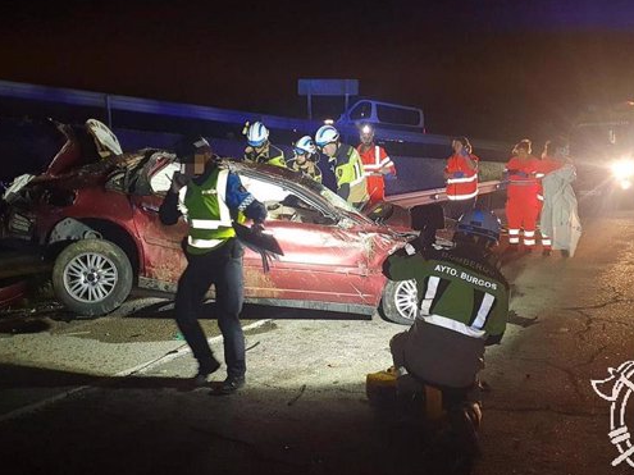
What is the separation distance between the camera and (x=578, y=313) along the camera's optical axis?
6914 millimetres

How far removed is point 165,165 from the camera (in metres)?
6.82

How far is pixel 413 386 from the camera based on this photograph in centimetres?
375

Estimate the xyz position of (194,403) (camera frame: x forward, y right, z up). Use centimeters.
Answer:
(443, -84, -114)

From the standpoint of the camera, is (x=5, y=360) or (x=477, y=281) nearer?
(x=477, y=281)

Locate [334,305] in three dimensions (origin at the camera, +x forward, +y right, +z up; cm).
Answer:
(636, 18, -67)

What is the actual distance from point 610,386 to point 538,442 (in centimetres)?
127

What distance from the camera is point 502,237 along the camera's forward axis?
11.4 metres

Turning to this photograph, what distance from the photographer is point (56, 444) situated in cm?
381

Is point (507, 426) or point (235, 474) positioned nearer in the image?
point (235, 474)

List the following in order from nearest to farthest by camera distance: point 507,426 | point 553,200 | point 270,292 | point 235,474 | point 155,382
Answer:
point 235,474 < point 507,426 < point 155,382 < point 270,292 < point 553,200

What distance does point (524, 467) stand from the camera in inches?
141

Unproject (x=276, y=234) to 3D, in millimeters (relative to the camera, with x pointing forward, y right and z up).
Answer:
(6316, -401, 25)

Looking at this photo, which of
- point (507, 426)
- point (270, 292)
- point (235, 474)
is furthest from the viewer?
point (270, 292)

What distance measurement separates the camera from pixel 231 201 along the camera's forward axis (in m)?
4.66

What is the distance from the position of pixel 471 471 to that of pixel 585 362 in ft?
7.48

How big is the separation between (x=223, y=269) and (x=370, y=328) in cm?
221

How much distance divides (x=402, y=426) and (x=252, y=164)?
3.47m

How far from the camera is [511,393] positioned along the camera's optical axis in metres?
4.66

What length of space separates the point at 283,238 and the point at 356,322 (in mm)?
1155

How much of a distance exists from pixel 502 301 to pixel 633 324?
12.0 ft

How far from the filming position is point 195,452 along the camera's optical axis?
3.72m

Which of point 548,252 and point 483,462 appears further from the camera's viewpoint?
point 548,252
